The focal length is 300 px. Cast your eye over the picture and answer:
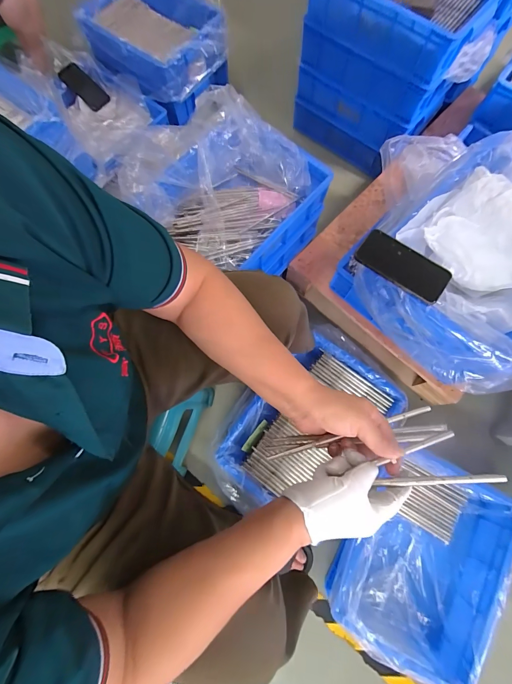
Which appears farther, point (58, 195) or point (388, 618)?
point (388, 618)

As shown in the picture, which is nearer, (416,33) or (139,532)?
(139,532)

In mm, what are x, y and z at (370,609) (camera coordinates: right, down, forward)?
(267, 625, 702)

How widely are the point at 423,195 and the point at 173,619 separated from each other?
757 millimetres

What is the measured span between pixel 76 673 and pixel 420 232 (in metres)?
0.712

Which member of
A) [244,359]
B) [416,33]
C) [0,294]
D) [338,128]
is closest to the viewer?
[0,294]

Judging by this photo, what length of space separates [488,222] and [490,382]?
0.931 ft

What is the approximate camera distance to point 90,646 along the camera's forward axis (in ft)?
0.749

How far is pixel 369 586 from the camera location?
2.316ft

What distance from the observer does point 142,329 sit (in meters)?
0.421

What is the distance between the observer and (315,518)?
0.953 ft

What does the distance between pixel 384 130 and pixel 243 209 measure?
20.53 inches

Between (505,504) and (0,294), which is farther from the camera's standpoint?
(505,504)

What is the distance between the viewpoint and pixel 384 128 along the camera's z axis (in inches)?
34.53

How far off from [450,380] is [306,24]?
1.029 m

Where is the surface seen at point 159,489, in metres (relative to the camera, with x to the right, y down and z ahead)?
(-0.139, 0.211, 0.432)

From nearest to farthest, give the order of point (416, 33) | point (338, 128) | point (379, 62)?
point (416, 33), point (379, 62), point (338, 128)

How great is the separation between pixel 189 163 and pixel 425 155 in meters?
0.561

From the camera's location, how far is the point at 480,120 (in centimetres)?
80.6

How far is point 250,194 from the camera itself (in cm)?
75.4

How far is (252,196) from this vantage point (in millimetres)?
753

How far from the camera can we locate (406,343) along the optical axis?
59.7 cm

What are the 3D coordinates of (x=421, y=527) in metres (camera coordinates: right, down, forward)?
(0.421, 0.470, 0.765)
